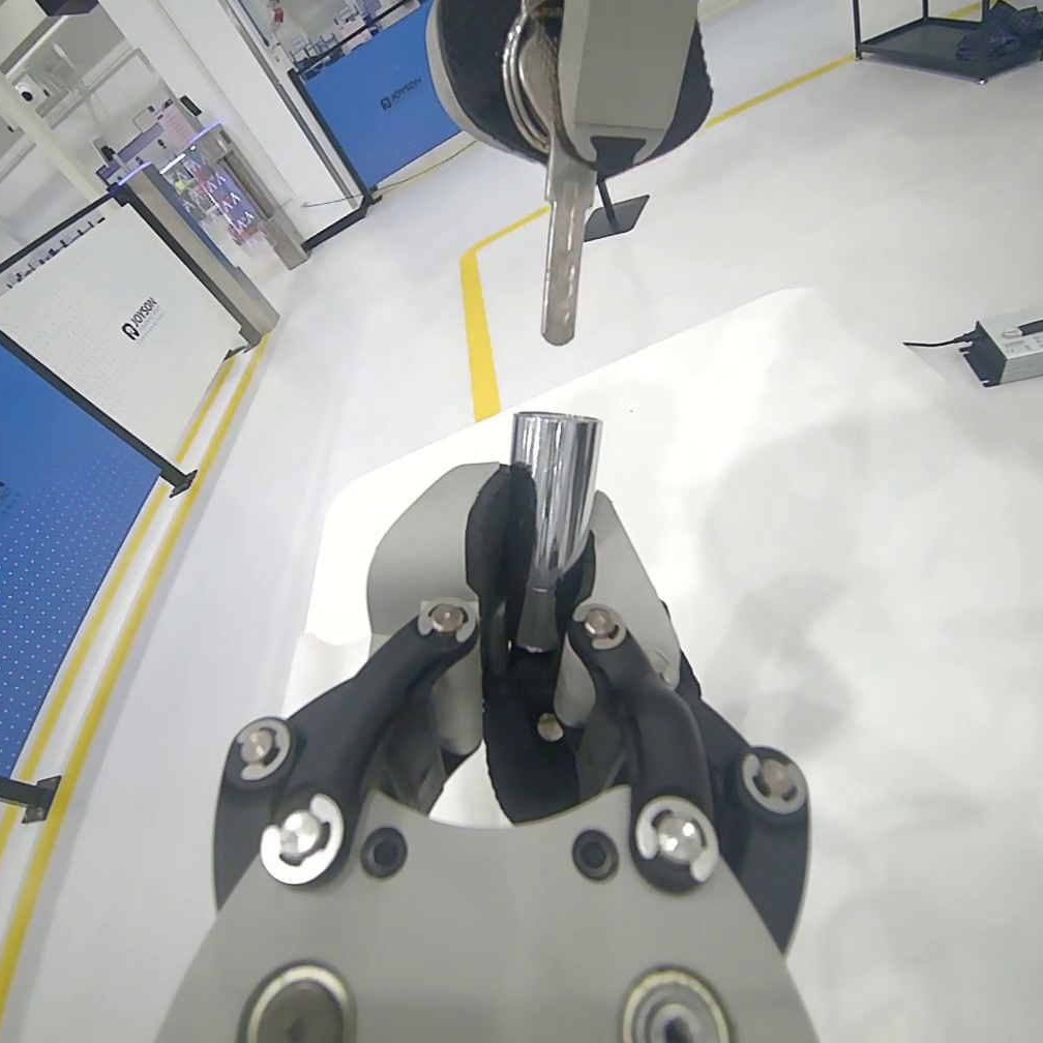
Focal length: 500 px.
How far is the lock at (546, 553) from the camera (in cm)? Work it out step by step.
True size ≈ 5.4 cm
Endpoints: (538, 651), (558, 413)
Apparent size = √((558 - 538)² + (651 - 413)²) = 239 px
Distance = focal length · true size / apparent size = 500 · 5.4 / 239 = 11.3 cm
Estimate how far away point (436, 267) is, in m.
2.846
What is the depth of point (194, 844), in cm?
115.7
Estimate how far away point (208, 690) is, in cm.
148.4
